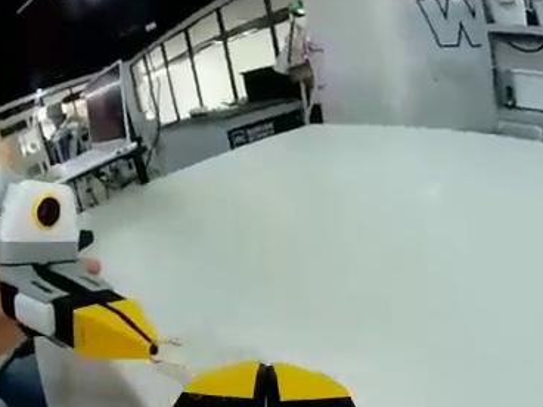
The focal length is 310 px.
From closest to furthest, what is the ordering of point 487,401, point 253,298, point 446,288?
point 487,401 → point 446,288 → point 253,298

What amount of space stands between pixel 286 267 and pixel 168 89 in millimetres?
5541

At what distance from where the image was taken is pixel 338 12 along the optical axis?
2.38 metres

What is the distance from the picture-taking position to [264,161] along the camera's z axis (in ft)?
2.91

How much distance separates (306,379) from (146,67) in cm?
605.2

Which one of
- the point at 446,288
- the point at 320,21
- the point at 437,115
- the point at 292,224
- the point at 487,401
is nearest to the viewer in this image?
the point at 487,401

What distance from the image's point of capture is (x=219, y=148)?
261.3 centimetres

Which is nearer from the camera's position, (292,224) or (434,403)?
(434,403)

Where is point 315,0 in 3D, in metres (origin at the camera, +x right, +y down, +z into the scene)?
(0.432, -1.934, 2.482)

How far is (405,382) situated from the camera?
19.4 centimetres

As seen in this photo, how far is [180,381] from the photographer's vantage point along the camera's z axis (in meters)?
0.23

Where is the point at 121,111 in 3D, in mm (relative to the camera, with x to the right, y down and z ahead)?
(-417, -266, 776)

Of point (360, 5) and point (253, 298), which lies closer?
point (253, 298)

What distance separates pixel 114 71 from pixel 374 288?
86.3 centimetres

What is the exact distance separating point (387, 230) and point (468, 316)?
0.19 m

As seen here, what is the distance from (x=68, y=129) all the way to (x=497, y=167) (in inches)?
185.17

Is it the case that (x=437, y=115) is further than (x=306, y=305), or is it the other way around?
(x=437, y=115)

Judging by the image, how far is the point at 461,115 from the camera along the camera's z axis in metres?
2.05

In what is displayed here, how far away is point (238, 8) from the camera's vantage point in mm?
3818

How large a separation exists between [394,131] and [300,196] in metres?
0.61

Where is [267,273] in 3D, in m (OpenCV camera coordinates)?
(-0.004, 0.085, 0.371)

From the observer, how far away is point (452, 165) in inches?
23.72

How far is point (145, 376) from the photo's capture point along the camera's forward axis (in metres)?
0.24
